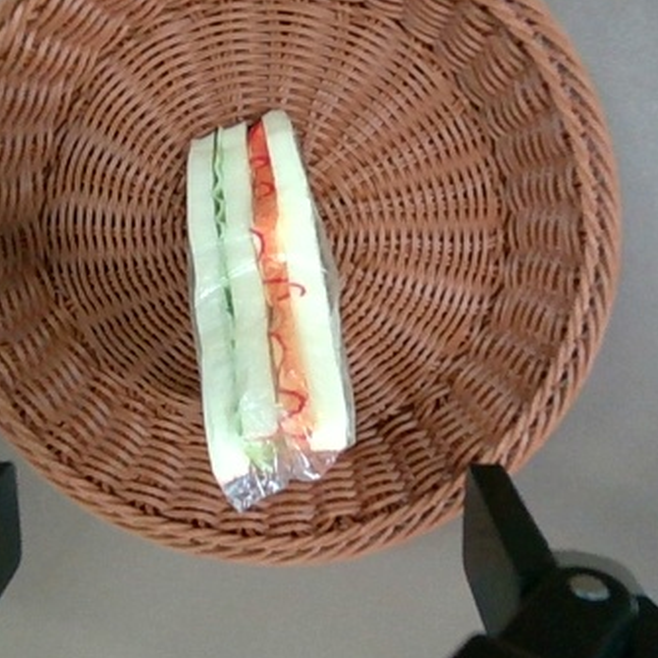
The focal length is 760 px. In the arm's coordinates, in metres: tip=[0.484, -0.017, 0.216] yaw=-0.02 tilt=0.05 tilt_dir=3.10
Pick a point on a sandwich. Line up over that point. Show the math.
Sandwich: pixel (266, 309)
Going straight down, the gripper lands at: (283, 324)
Error right in the picture ≈ -0.006 m
Error up in the picture ≈ 0.004 m
Picture right, in the arm's axes = (cos(yaw), sin(yaw)) = (cos(-0.02), sin(-0.02)) = (1.000, -0.020)
Picture up, in the arm's axes = (-sin(yaw), cos(yaw)) = (0.020, 1.000)
Move = error right · picture right + error up · picture up = -0.006 · (1.000, -0.020) + 0.004 · (0.020, 1.000) = (-0.006, 0.004) m
Target = tip + move = (0.484, -0.017) + (-0.006, 0.004) = (0.478, -0.013) m
Length of the move = √((-0.006)² + 0.004²) = 0.007 m
Lined up to begin with (within 0.02 m)? 0.007 < 0.02, so yes
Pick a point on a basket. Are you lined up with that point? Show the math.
Basket: pixel (495, 146)
Going straight down, the gripper lands at: (283, 324)
Error right in the picture ≈ 0.093 m
Error up in the picture ≈ 0.059 m
Picture right, in the arm's axes = (cos(yaw), sin(yaw)) = (cos(-0.02), sin(-0.02)) = (1.000, -0.020)
Picture up, in the arm's axes = (-sin(yaw), cos(yaw)) = (0.020, 1.000)
Move = error right · picture right + error up · picture up = 0.093 · (1.000, -0.020) + 0.059 · (0.020, 1.000) = (0.094, 0.057) m
Target = tip + move = (0.484, -0.017) + (0.094, 0.057) = (0.578, 0.040) m
Length of the move = √(0.094² + 0.057²) = 0.110 m
Lined up (within 0.02 m)? 0.110 ≥ 0.02, so no
